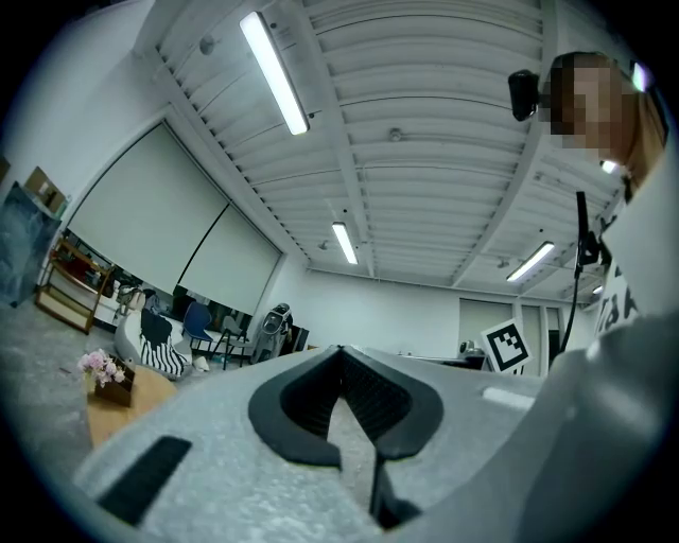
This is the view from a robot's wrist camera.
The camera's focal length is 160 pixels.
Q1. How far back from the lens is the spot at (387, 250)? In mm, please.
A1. 3160

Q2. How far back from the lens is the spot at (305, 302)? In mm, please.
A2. 4212

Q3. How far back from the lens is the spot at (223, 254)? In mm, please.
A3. 2504

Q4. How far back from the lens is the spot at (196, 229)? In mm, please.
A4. 1991

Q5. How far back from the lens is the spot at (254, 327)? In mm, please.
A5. 3124

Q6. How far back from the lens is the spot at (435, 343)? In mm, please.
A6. 2962

